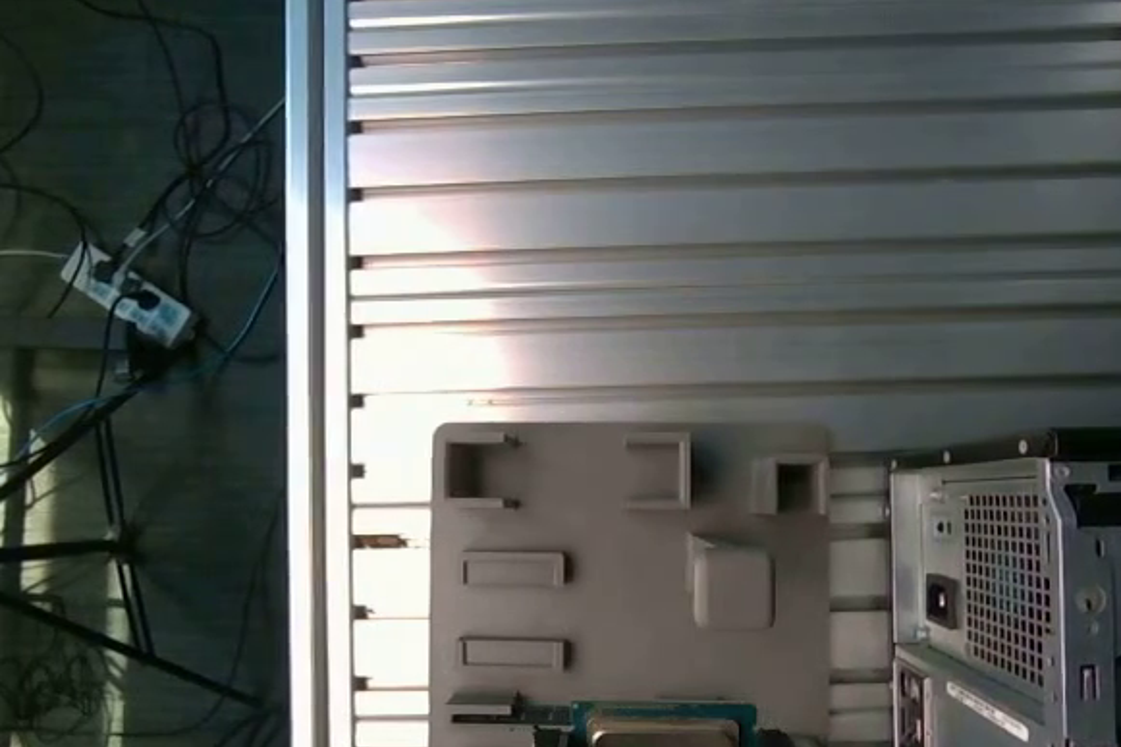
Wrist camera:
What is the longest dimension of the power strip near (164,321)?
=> 9.7 inches
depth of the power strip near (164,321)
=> 50.0 inches
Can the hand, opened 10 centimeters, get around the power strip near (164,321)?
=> Yep
